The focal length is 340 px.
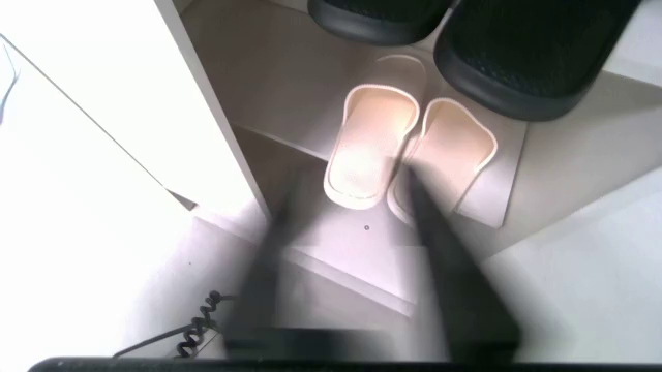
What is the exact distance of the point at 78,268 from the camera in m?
0.720

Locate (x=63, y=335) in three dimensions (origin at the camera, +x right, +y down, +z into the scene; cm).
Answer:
(-53.9, 30.5, 67.5)

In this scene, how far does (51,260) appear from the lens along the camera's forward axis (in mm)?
728

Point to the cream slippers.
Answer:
[408,150]

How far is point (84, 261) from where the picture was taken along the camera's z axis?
723mm

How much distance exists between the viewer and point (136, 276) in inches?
27.87

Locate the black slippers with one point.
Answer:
[497,37]

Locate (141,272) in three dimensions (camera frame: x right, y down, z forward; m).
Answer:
(-0.401, 0.186, 0.710)

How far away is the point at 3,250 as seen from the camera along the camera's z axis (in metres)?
0.745

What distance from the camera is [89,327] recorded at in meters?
0.678

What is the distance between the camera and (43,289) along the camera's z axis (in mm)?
708

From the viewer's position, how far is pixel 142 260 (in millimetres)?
718
